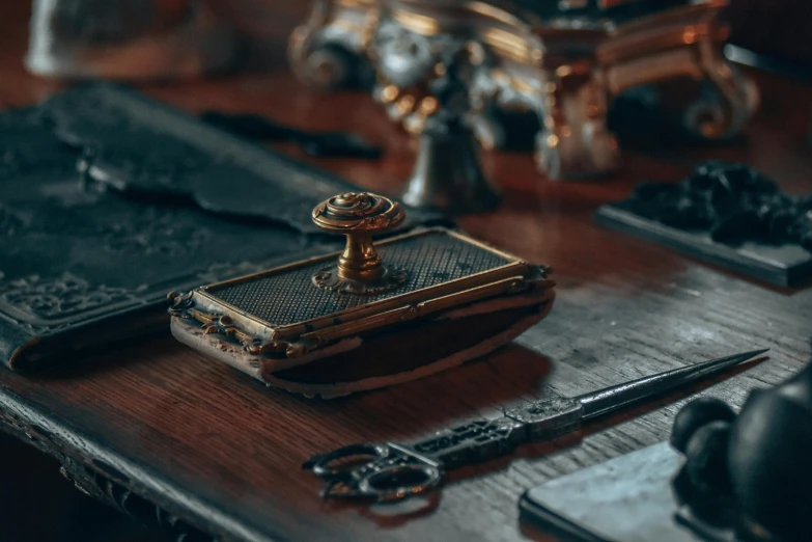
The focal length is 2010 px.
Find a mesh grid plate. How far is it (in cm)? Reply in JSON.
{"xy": [323, 302], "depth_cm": 77.8}
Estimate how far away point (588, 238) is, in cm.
96.6
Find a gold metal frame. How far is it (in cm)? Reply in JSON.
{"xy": [357, 315], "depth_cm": 76.9}
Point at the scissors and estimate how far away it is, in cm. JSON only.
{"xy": [483, 439], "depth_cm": 73.6}
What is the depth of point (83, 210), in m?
0.970
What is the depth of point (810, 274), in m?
0.904
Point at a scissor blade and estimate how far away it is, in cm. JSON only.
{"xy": [655, 385], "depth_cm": 77.9}
